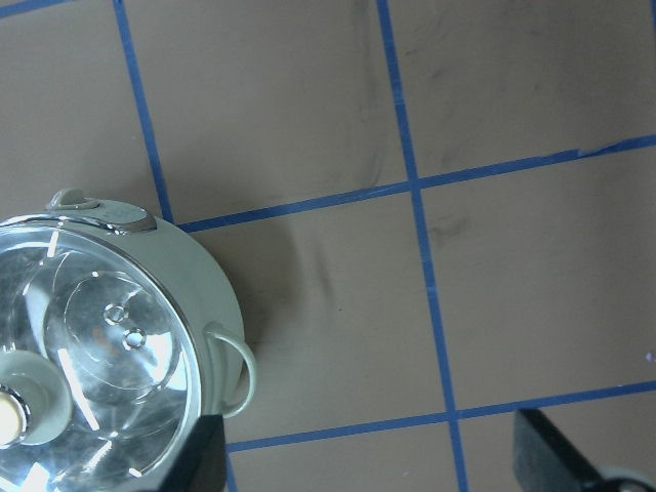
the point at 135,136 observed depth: 46.0 cm.
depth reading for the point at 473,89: 43.3 cm.
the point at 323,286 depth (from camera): 47.0 cm.
